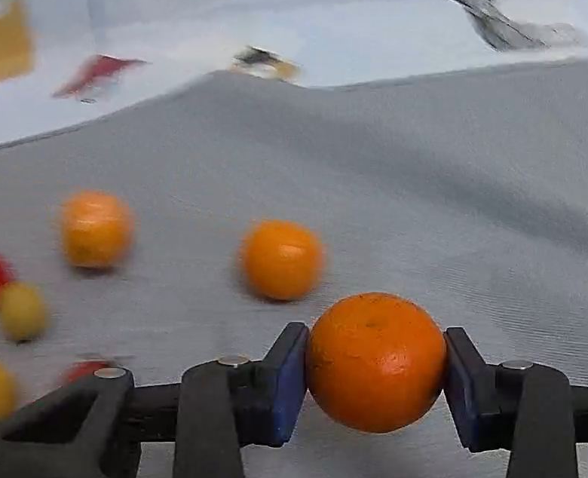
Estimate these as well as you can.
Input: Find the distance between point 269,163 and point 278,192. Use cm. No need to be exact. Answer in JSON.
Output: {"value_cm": 3}
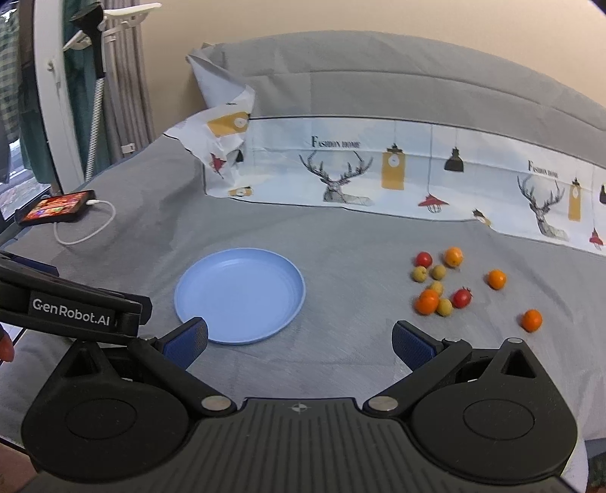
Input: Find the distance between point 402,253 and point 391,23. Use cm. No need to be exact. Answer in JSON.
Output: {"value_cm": 68}
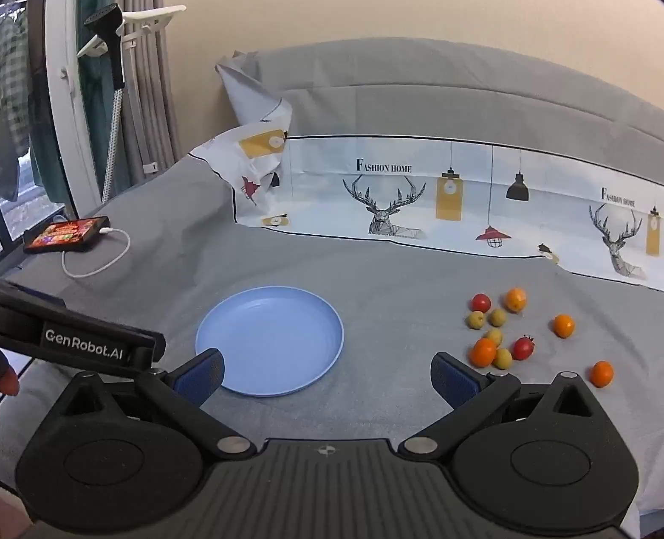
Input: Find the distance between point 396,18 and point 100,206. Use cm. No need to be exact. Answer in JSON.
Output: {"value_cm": 82}
